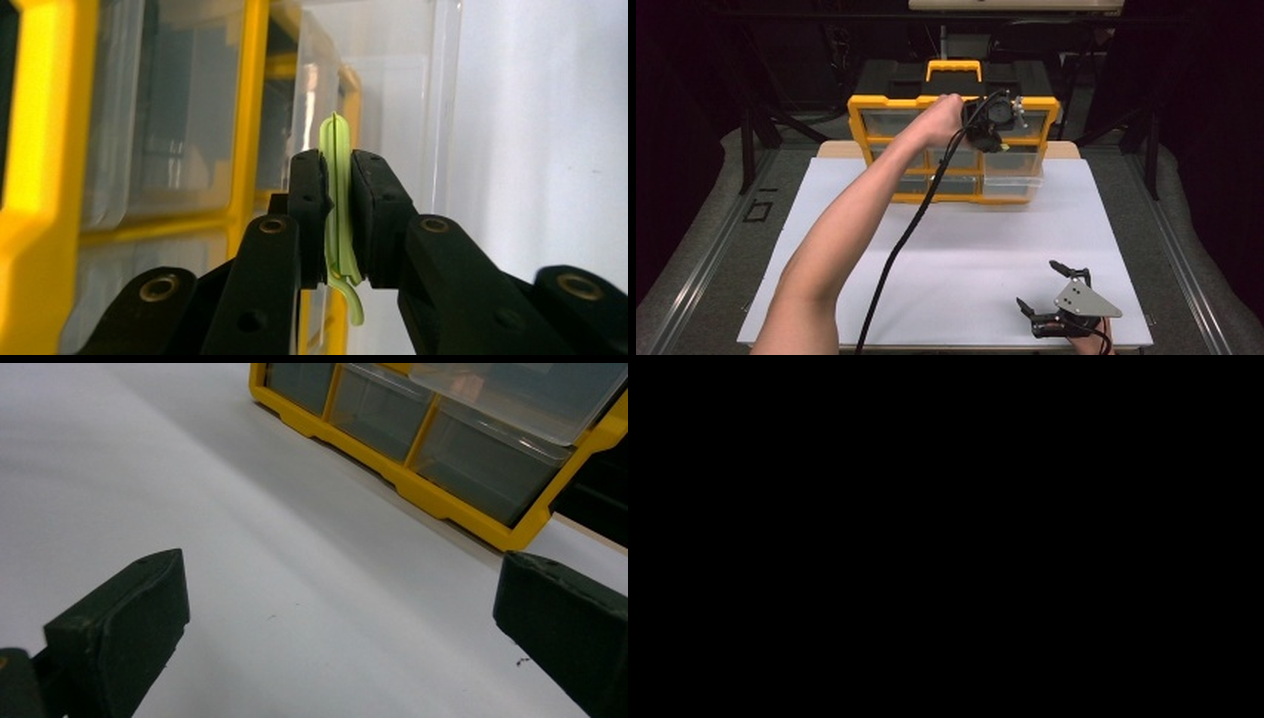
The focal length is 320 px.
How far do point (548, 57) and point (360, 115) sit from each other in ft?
0.602

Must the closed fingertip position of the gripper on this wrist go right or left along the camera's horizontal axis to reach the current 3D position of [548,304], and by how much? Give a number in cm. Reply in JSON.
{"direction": "right", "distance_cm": 3.4}

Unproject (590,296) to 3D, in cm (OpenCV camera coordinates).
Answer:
(4.9, 2.1, 5.7)

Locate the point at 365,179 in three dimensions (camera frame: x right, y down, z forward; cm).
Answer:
(1.4, 0.1, 8.8)

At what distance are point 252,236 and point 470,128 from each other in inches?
12.11

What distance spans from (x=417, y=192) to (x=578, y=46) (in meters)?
0.196

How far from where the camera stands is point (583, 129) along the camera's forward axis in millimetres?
287

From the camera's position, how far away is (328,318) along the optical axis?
331 millimetres

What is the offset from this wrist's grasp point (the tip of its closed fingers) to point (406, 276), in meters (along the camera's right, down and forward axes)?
(0.012, 0.022, -0.034)

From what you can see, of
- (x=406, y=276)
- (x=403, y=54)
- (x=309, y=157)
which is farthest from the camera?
(x=403, y=54)

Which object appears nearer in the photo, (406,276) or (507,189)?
(406,276)

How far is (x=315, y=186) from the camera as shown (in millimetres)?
88

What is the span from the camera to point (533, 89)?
0.302 meters

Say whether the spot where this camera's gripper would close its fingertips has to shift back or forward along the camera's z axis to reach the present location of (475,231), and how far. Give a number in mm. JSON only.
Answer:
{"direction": "forward", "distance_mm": 203}

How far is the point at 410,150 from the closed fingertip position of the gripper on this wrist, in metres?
0.249

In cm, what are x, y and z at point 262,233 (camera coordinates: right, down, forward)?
(-1.2, 1.2, 7.3)

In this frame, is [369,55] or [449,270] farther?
[369,55]

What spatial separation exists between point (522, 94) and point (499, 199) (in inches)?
4.05

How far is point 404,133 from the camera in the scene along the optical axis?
0.343 metres

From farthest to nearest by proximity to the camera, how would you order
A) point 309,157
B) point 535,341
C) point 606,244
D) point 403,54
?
point 403,54 → point 606,244 → point 309,157 → point 535,341

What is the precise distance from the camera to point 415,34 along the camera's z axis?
1.125 ft

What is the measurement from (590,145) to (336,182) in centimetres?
30.8

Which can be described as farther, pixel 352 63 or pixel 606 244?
pixel 352 63

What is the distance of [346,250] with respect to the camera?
88mm

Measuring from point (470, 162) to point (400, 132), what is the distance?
7.5 centimetres

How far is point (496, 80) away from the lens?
0.314 meters

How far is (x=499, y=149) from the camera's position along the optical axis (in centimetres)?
31.1
